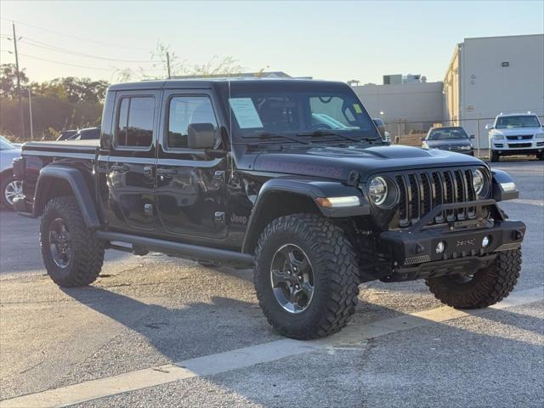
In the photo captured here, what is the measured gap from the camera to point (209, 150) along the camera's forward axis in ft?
19.8

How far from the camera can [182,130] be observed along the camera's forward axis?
6441 millimetres

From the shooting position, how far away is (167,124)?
6.59 m

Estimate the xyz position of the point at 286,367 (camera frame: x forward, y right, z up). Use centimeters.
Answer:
(475, 9, -109)

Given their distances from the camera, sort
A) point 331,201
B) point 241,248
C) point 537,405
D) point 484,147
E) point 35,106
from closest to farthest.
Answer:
point 537,405, point 331,201, point 241,248, point 484,147, point 35,106

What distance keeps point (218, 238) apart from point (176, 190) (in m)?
0.62

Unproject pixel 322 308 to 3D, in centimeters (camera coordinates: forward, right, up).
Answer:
(508, 36, -74)

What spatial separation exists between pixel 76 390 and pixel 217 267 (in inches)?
155

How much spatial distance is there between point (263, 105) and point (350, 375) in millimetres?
2679

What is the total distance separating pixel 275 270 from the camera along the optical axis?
548 centimetres

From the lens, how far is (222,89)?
620cm

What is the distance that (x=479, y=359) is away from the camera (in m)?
4.82

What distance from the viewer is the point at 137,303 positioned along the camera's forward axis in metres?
6.80

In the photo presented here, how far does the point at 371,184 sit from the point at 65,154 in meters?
3.97

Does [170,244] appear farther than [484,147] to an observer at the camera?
No

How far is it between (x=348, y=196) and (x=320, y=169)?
412mm

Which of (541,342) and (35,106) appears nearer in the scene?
(541,342)

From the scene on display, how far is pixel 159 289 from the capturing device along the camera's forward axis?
739 centimetres

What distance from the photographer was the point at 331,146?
612 cm

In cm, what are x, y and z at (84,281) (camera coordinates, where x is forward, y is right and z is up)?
(753, -198, -82)

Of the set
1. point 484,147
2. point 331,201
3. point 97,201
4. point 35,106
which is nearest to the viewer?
point 331,201

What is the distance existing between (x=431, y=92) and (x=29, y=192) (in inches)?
2281

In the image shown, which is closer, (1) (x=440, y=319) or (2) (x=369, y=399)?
(2) (x=369, y=399)
